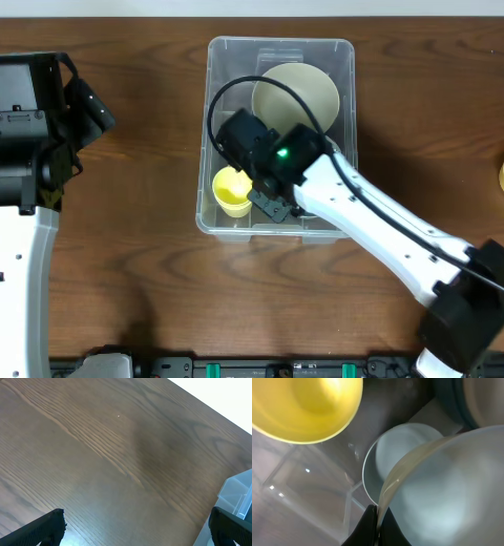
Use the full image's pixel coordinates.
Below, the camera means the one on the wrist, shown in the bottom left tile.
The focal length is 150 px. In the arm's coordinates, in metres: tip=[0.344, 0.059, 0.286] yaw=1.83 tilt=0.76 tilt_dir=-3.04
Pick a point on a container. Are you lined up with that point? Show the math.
Container: at (245, 490)
Going straight down, the gripper lands at: (115, 509)
Gap right in the image: about 0.265 m
Gap up in the image: about 0.041 m
Image right, in the arm's axes = (cos(yaw), sin(yaw)) = (cos(1.83), sin(1.83)) = (-0.256, 0.967)
Image up, in the arm's axes = (-sin(yaw), cos(yaw)) = (-0.967, -0.256)
Move = gap right * image right + gap up * image up = 0.265 * (-0.256, 0.967) + 0.041 * (-0.967, -0.256) = (-0.107, 0.246) m
New position = tip + move = (0.344, 0.059) + (-0.107, 0.246) = (0.237, 0.305) m
Length of the move = sqrt((-0.107)^2 + 0.246^2) = 0.268 m
Lined up (within 0.02 m)? 0.268 >= 0.02, so no
